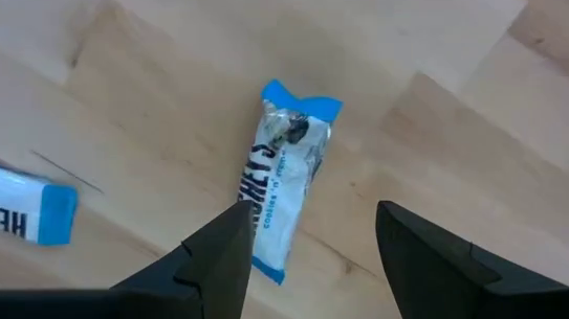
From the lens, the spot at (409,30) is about 135 millimeters away.
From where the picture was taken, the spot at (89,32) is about 142 millimeters away.
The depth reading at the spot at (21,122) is 154 millimeters.
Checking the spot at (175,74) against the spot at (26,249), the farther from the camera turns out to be the spot at (26,249).
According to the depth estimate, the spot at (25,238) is 160 millimeters from the camera.
